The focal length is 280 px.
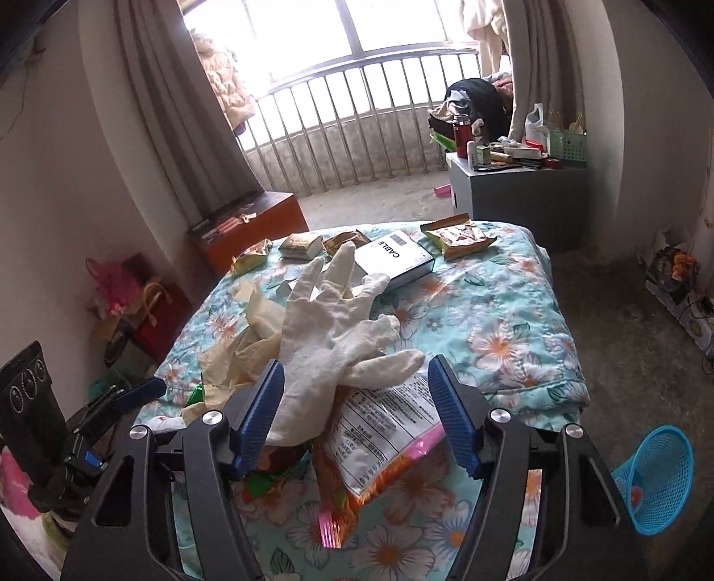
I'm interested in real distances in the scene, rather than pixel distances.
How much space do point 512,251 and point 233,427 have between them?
0.413 meters

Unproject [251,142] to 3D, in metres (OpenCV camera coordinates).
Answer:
(-0.908, -1.362, 2.052)

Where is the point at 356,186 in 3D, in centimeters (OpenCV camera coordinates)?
(2.0, -93.4, 222.0)

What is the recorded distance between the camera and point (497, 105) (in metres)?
1.044

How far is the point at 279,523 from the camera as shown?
0.612 ft

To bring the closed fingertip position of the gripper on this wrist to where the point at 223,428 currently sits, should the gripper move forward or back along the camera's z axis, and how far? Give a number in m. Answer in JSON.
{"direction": "back", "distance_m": 0.055}

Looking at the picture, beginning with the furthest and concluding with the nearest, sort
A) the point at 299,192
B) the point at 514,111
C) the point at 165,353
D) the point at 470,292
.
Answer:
the point at 299,192 > the point at 165,353 > the point at 514,111 > the point at 470,292

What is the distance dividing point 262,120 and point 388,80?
3.587ft

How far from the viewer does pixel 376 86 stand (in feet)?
5.501

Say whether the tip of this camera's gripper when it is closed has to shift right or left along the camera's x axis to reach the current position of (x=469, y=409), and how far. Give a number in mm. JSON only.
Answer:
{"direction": "right", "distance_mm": 39}

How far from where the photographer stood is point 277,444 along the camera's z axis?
168 mm

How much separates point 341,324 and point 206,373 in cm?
13.7

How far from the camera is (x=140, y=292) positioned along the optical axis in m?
1.028

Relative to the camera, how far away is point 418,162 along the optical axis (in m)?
2.091

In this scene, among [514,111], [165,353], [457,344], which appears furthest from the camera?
[165,353]

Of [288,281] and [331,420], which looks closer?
[331,420]

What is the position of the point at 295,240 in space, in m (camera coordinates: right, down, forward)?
(-0.112, -0.106, 0.514)

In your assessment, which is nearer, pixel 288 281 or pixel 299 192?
pixel 288 281

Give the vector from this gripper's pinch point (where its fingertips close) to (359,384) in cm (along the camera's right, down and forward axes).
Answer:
(0.2, 2.2, 4.6)

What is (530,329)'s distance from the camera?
0.847ft

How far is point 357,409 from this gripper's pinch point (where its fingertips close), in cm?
5.3

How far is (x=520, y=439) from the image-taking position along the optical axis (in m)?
0.064

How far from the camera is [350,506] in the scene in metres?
0.127

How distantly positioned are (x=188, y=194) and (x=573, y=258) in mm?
1952

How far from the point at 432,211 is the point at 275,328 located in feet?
4.994

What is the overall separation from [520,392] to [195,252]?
5.103ft

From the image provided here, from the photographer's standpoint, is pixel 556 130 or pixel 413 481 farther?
pixel 556 130
